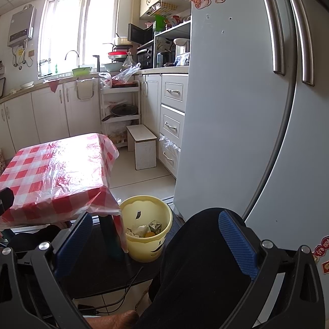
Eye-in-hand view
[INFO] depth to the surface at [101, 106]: 144 cm
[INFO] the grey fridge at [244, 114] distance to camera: 35 cm
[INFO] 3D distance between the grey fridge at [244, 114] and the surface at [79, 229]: 41 cm
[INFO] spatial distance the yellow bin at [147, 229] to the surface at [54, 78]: 212 cm
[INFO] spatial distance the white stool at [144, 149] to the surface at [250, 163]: 93 cm
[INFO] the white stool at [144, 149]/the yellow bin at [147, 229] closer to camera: the yellow bin
